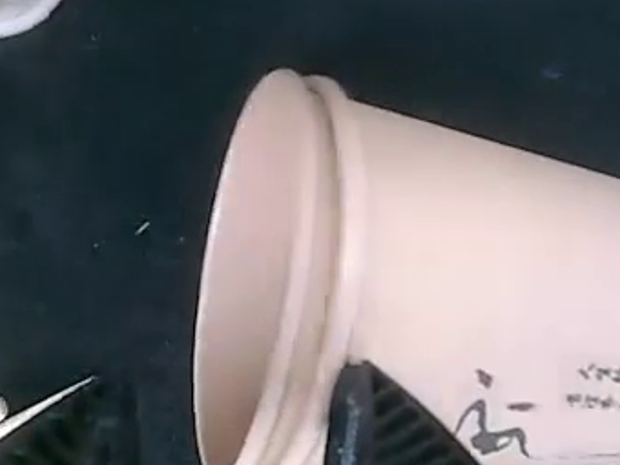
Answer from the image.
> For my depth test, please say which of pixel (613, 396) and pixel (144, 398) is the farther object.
pixel (144, 398)
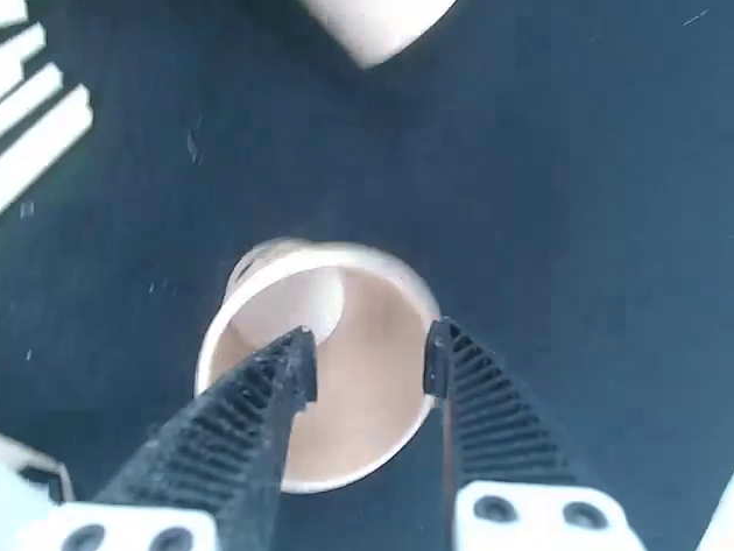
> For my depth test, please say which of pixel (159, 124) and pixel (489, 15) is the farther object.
pixel (489, 15)
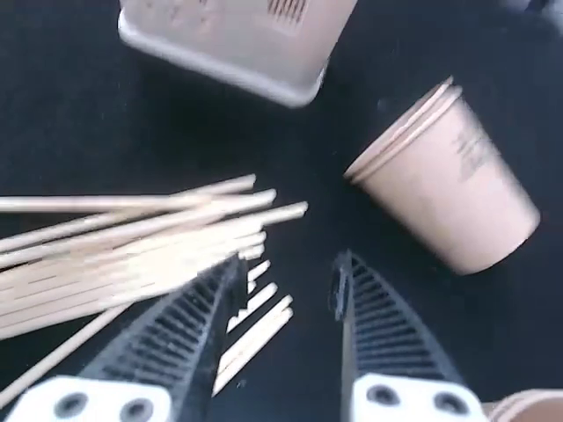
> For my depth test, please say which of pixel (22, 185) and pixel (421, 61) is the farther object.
pixel (421, 61)
